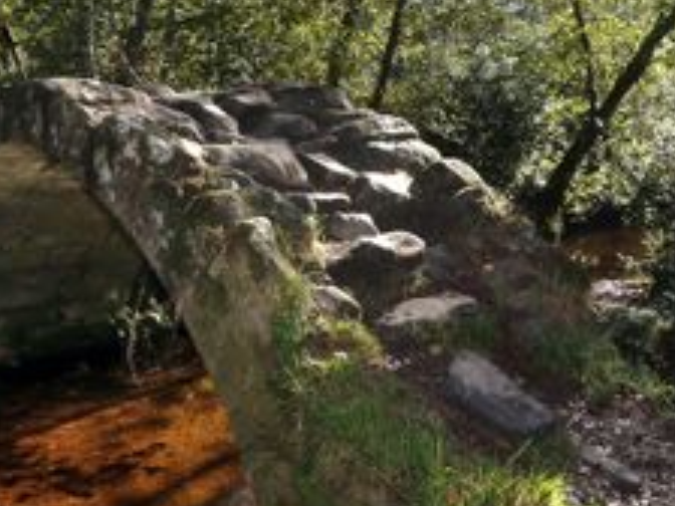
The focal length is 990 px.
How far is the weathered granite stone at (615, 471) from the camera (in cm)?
573.8
